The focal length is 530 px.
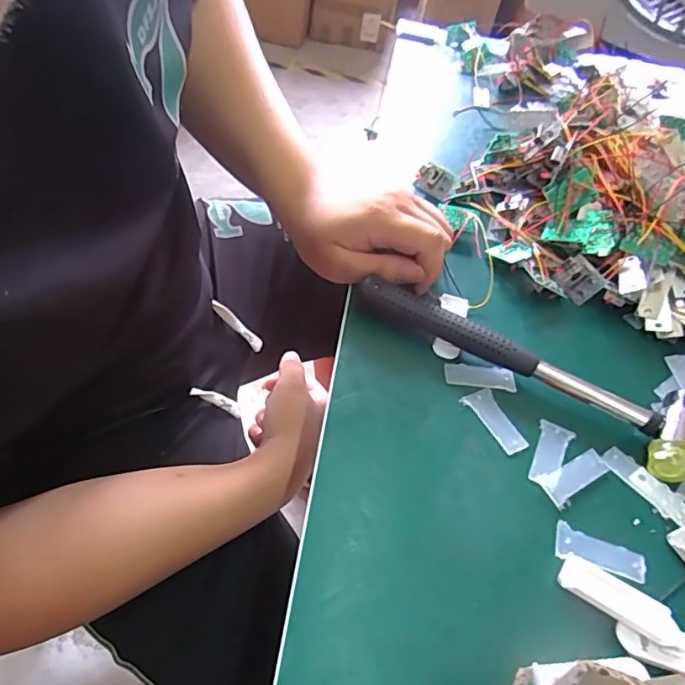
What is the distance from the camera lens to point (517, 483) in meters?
0.331

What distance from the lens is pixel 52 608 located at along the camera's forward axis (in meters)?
0.318

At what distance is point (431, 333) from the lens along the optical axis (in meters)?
0.388

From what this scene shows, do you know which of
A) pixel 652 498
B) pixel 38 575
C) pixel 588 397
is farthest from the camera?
pixel 588 397

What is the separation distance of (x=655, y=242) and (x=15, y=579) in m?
0.514

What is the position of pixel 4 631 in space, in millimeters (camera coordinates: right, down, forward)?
(-217, 187, 301)

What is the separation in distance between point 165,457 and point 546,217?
38.5 cm

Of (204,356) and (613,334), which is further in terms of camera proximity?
(204,356)

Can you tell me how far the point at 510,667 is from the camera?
0.841 ft

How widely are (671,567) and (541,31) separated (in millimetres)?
656

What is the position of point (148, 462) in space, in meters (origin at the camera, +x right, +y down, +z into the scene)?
(-0.170, 0.106, 0.436)

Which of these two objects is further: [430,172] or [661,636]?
[430,172]

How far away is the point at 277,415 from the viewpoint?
44.4 centimetres

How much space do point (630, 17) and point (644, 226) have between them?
391 mm

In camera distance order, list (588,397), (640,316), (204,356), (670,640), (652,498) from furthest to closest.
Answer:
(204,356) > (640,316) > (588,397) > (652,498) > (670,640)

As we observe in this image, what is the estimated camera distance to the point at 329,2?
2.441 metres

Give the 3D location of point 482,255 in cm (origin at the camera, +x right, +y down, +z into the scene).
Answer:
(11.3, -6.9, 46.3)

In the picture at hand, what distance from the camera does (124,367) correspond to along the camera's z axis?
0.360 metres

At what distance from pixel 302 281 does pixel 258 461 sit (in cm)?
29.0

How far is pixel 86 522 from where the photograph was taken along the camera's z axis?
0.333m

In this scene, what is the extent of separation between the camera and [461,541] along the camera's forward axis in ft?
0.982

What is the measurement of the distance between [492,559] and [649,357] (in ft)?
0.727

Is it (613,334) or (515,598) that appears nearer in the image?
(515,598)
